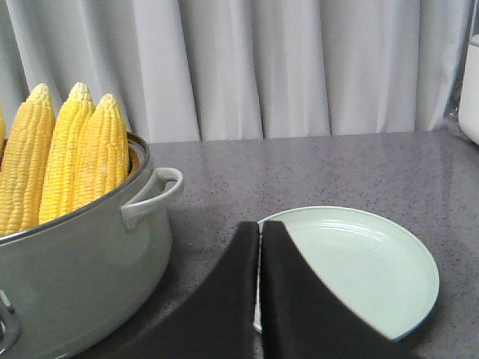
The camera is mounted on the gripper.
Expressed in the hand's own frame, the displacement to the bare white plate at pixel [373, 264] is 4.4 inches right, 7.1 inches down and 9.2 inches forward.
The corn cob at pixel [22, 172] has a depth from the camera of 15.7 inches.
The side offset from the fingertips to the corn cob at pixel [22, 172] works out to 9.0 inches left.
